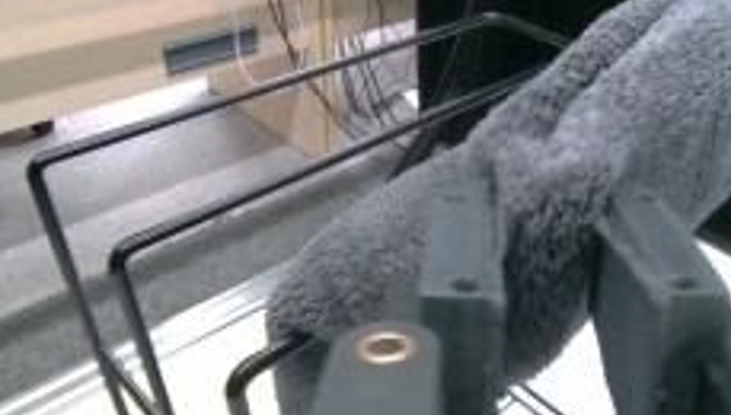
<question>What's the range from the camera to the surface at (94, 4) in metres?</question>
<answer>1.36 m</answer>
<question>Compute the depth of the surface at (588, 7) in camera coordinates. (Unit: metres)</question>
<answer>1.45 m</answer>
<question>Measure how much further back the surface at (193, 167) is relative to the surface at (391, 221). (Unit: metres)</question>
<answer>1.73 m</answer>
